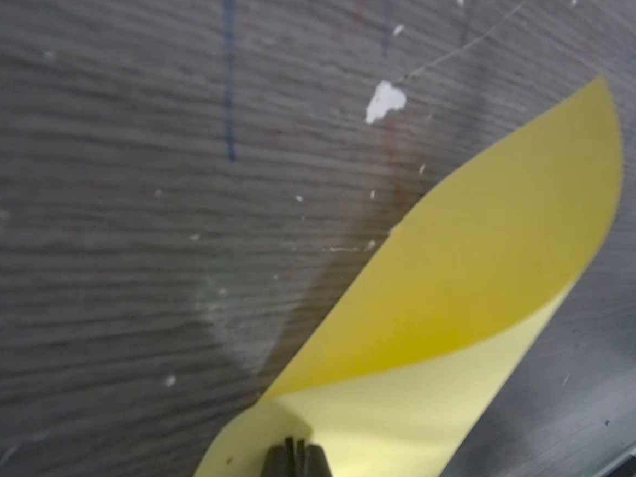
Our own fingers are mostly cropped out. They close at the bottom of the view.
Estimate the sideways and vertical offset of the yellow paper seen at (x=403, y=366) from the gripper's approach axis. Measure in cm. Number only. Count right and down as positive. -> [3.2, -2.2]
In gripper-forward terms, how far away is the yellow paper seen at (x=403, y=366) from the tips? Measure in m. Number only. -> 0.014
